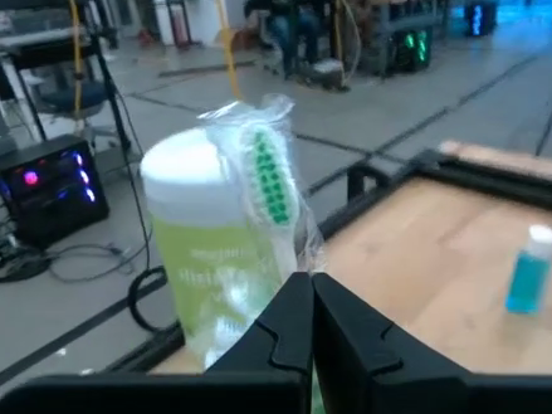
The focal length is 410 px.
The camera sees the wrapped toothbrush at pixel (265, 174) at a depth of 0.4 feet.
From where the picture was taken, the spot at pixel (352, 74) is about 16.5 feet away.
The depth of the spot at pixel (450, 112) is 11.7 feet.
